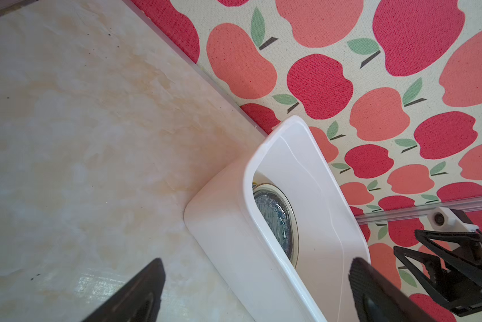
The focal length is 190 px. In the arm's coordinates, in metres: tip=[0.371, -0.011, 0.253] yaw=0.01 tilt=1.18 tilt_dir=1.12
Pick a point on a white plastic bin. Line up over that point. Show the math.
White plastic bin: at (301, 299)
Where the gripper would land: (117, 269)
Offset right in the picture ≈ 0.139 m
Offset up in the picture ≈ -0.027 m
Picture right, in the arm's axes = (cos(yaw), sin(yaw)) = (cos(0.01), sin(0.01)) = (1.000, 0.010)
Picture up, in the arm's axes = (-sin(yaw), cos(yaw)) = (-0.010, 1.000)
Move = offset right × picture right + offset up × picture up = 0.139 × (1.000, 0.010) + (-0.027) × (-0.010, 1.000) = (0.139, -0.026) m
New position = tip + move = (0.371, -0.011) + (0.139, -0.026) = (0.510, -0.037) m
Distance to move = √(0.139² + (-0.026)²) = 0.141 m
Already lined up (within 0.02 m)? 0.141 ≥ 0.02, so no
